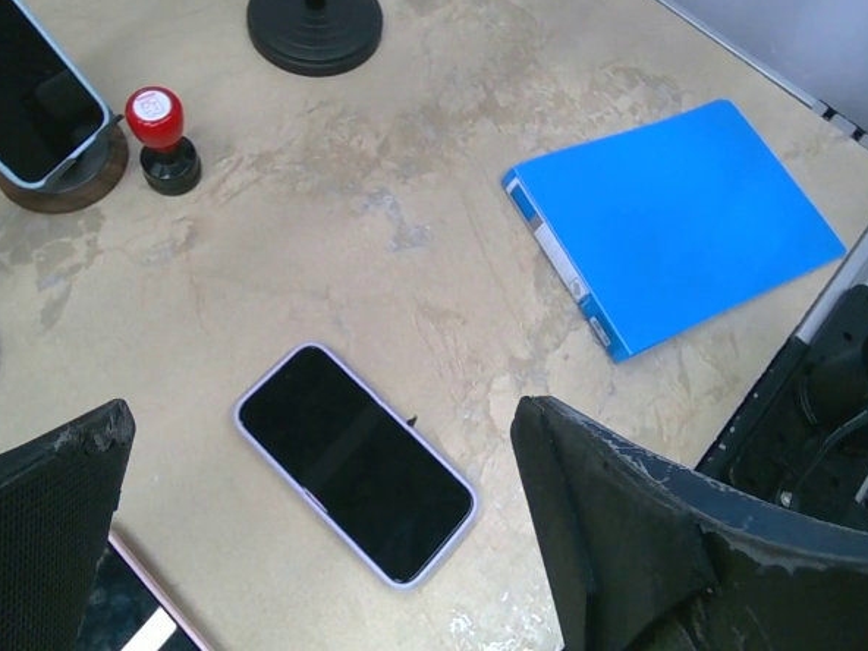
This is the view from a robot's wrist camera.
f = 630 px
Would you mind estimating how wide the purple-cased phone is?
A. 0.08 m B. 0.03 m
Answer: A. 0.08 m
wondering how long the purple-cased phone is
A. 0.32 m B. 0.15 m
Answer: B. 0.15 m
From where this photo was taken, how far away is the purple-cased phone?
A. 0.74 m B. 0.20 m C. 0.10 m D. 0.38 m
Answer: D. 0.38 m
